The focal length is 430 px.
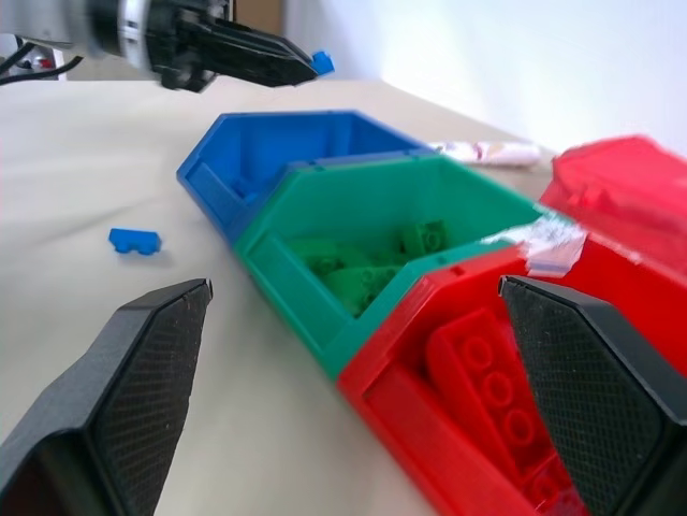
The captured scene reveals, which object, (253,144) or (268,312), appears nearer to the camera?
(268,312)

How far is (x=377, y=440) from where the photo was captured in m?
0.196

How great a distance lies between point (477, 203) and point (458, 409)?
17.4 cm

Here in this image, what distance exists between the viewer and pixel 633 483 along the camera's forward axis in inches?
2.39

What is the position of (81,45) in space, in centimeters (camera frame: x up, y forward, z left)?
(13.4, 26.9, 16.4)

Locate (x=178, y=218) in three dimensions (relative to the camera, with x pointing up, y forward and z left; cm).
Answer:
(3.1, 34.5, 13.0)

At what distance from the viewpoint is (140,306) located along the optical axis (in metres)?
0.075

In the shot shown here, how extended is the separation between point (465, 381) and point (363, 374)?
0.148ft

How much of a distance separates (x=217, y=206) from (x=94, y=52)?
0.125m

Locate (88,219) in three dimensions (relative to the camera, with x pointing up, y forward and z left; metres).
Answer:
(0.028, 0.324, 0.192)

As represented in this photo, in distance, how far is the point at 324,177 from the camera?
27.1cm

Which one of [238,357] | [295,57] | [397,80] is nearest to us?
[238,357]

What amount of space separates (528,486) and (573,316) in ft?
0.364

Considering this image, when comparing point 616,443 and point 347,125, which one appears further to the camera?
point 347,125

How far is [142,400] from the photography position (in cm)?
6.6

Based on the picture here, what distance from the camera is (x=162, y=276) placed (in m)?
0.280

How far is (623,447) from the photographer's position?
6.2cm

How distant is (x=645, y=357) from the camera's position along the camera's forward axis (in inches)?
2.53

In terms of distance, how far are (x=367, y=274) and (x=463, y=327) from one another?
0.089m

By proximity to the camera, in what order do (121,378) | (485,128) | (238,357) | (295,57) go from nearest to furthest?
(121,378), (238,357), (295,57), (485,128)

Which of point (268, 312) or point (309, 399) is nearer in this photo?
point (309, 399)

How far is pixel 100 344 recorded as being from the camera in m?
0.066

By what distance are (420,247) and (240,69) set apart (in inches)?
6.88
